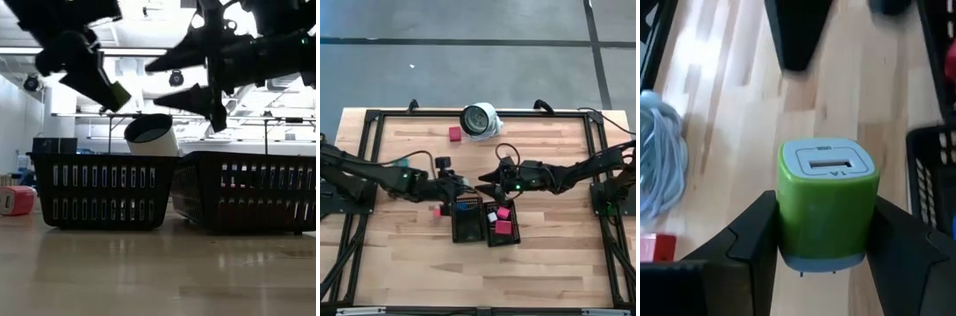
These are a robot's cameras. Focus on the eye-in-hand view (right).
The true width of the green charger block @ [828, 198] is 1.2 in.
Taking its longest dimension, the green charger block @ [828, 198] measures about 1.8 in.
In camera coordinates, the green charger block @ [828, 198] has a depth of 3.2 in.
